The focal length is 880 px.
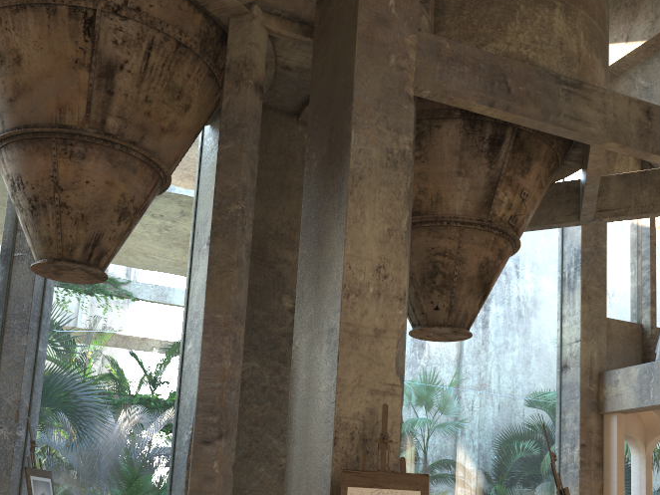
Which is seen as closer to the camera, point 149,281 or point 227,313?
point 227,313

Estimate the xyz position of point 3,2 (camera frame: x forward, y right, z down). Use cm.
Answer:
(907, -323, -240)

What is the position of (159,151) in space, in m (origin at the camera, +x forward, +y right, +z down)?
(9.74, -1.86, -1.02)

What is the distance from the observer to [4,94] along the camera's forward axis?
30.4 ft

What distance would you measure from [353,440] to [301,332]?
1399 millimetres

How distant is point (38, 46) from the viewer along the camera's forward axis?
9.05 m

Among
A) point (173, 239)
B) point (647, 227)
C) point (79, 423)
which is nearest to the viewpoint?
point (647, 227)

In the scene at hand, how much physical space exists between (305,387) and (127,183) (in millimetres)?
3188

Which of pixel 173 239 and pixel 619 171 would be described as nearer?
pixel 619 171

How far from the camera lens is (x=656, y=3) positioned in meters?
15.2

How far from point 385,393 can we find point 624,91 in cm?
1087

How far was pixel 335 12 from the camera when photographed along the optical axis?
8.95 meters

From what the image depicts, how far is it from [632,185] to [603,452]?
475 cm

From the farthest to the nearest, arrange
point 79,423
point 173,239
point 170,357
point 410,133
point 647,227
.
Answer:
point 173,239
point 170,357
point 79,423
point 647,227
point 410,133

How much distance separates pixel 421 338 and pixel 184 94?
439 centimetres

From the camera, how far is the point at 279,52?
34.5 ft

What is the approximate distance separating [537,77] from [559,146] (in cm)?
147

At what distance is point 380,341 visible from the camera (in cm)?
757

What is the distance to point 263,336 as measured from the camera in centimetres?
1092

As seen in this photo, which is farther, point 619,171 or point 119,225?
point 619,171

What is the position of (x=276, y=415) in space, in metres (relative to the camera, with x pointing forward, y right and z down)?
(10.84, -0.67, 2.11)

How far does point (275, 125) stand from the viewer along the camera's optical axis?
11789 millimetres

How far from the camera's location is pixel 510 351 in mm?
56230
